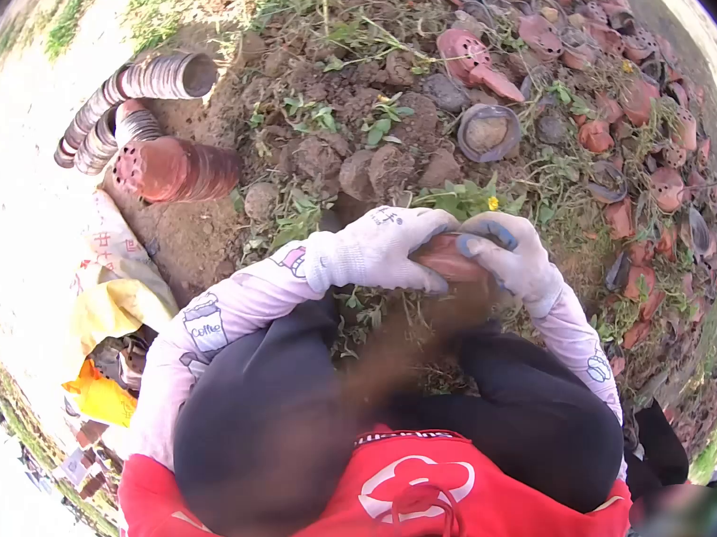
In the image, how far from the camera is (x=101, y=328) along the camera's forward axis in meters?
0.385

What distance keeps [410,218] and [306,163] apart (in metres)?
0.210

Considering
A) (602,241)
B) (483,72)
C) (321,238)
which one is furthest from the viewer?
(602,241)

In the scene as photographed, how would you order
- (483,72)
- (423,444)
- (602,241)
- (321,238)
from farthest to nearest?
(602,241)
(483,72)
(321,238)
(423,444)

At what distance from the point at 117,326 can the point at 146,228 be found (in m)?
0.266

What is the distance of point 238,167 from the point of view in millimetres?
492

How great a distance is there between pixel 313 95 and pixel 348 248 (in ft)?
0.888

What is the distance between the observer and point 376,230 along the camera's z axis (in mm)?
263

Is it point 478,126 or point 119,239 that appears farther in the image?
point 119,239

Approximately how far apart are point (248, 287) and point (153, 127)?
48.3cm

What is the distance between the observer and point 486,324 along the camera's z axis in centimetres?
45.7

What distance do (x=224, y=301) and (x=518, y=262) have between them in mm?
286

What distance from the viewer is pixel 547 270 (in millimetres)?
250

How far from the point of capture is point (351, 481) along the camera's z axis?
0.169 metres

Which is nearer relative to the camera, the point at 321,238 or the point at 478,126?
the point at 321,238

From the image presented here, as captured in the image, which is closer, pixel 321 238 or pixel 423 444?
pixel 423 444

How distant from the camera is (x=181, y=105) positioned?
1.597 ft

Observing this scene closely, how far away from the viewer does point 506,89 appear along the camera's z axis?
36.1cm

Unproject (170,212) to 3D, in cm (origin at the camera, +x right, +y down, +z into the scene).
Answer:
(-42.1, -13.1, 54.3)

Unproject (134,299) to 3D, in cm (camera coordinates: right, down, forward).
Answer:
(-44.9, 5.7, 45.0)

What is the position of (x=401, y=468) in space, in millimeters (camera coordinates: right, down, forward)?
(32, 144, 170)

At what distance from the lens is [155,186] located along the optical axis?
298mm

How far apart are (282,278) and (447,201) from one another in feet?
0.719
